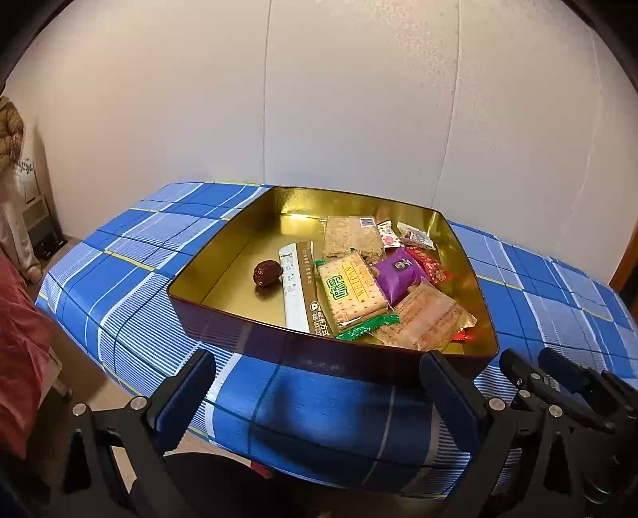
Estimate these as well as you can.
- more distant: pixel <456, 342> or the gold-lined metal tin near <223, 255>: the gold-lined metal tin near <223, 255>
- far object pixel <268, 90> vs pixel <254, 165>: pixel <254, 165>
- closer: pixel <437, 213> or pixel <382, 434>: pixel <382, 434>
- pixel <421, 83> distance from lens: 32.6 cm
